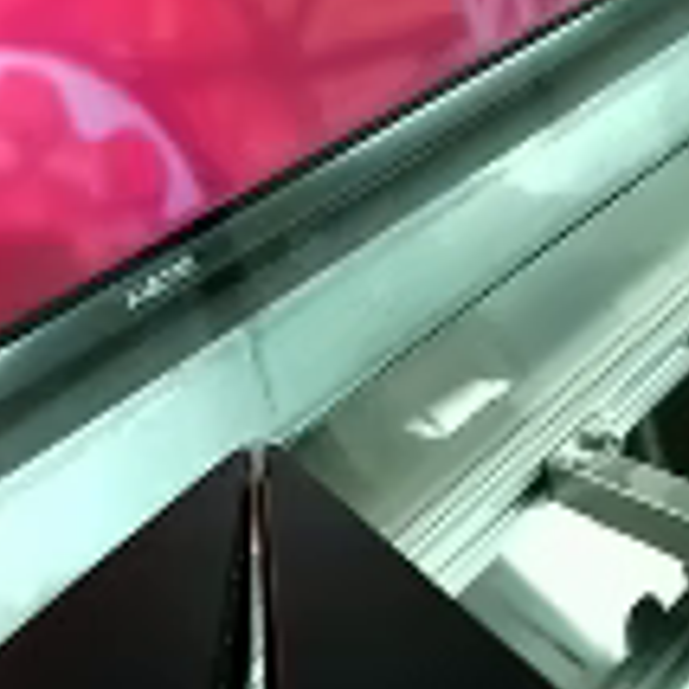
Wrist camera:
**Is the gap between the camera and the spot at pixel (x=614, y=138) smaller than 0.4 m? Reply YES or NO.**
NO

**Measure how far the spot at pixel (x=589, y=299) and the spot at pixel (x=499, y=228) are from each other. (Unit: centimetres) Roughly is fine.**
Approximately 7 cm

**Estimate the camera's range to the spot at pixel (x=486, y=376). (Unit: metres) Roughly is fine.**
Approximately 0.55 m

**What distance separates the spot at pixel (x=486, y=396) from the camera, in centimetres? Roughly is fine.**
Approximately 55 cm

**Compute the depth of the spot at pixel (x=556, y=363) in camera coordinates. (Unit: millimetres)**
Approximately 579 mm

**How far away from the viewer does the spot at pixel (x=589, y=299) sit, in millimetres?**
Approximately 601 mm

